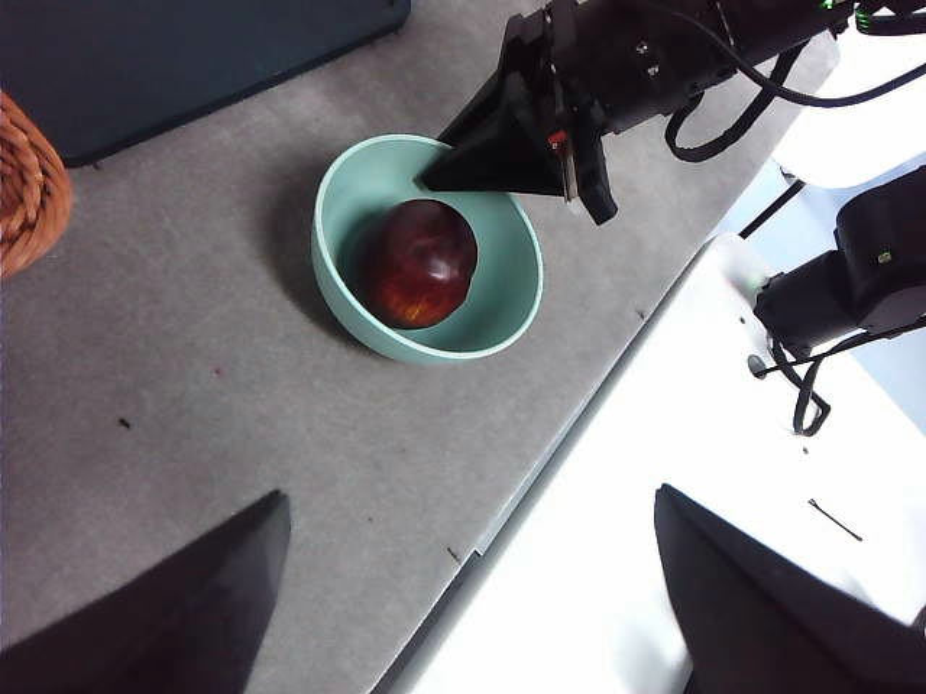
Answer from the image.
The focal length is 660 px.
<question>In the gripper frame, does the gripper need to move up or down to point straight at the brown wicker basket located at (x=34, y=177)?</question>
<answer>In the gripper's frame, pointing straight at the brown wicker basket located at (x=34, y=177) requires the gripper to move up.</answer>
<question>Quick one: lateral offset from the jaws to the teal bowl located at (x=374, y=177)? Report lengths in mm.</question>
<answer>53 millimeters left to line up with the teal bowl located at (x=374, y=177).</answer>
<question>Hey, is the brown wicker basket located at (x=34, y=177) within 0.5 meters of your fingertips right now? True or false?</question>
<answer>True</answer>
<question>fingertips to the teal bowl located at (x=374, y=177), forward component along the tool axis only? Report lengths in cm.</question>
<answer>24.3 centimeters.</answer>
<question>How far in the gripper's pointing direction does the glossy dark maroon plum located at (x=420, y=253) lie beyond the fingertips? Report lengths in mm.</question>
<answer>197 millimeters ahead.</answer>
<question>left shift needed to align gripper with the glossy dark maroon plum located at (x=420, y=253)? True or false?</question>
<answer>True</answer>
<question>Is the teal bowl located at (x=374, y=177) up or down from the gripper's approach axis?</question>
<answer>To aim directly at the teal bowl located at (x=374, y=177), the end effector must shift, in its own frame, up.</answer>
